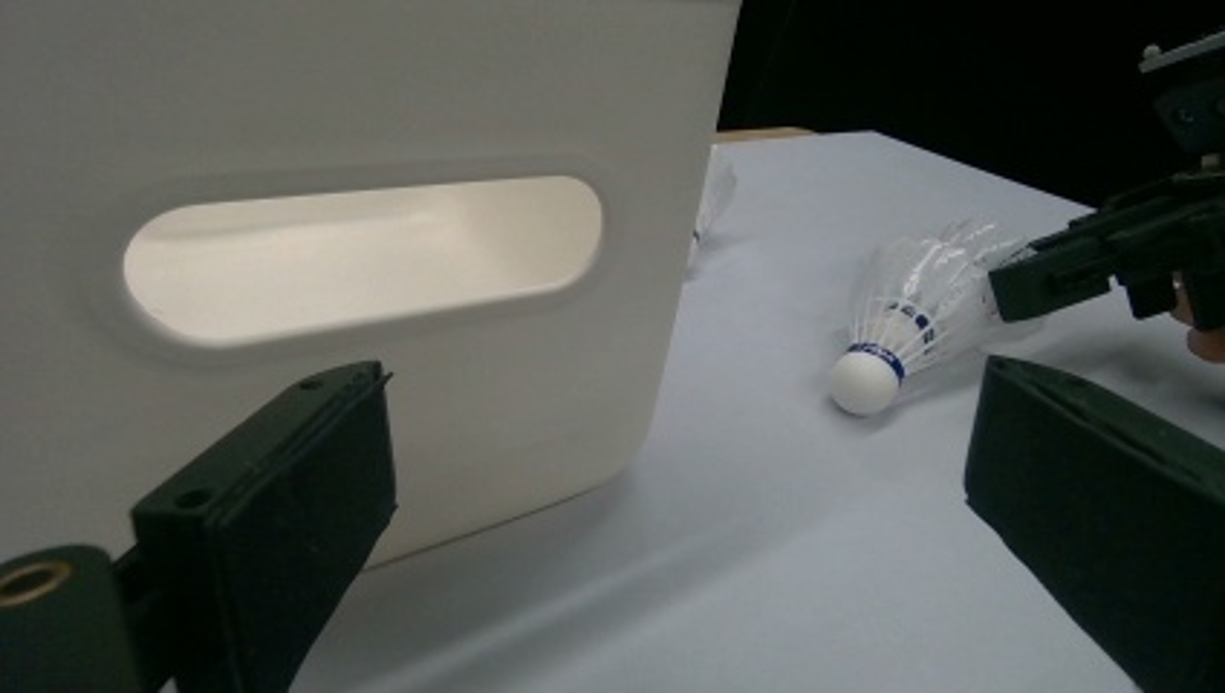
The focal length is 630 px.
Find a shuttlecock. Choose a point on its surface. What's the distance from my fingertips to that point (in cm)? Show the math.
Where the fingertips would meet: pixel (666, 388), depth ~ 11.4 cm
Shuttlecock: pixel (925, 313), depth ~ 26.1 cm
Ahead = object depth - fingertip depth = 26.1 - 11.4 = 14.7 cm
Right of the fingertips ~ 12.1 cm
Down from the fingertips ~ -2.2 cm
Total distance = sqrt(ahead**2 + right**2 + down**2) = sqrt(14.7**2 + 12.1**2 + (-2.2)**2) = 19.2 cm
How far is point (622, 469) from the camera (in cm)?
21.7
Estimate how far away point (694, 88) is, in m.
0.134
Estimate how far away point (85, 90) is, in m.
0.083
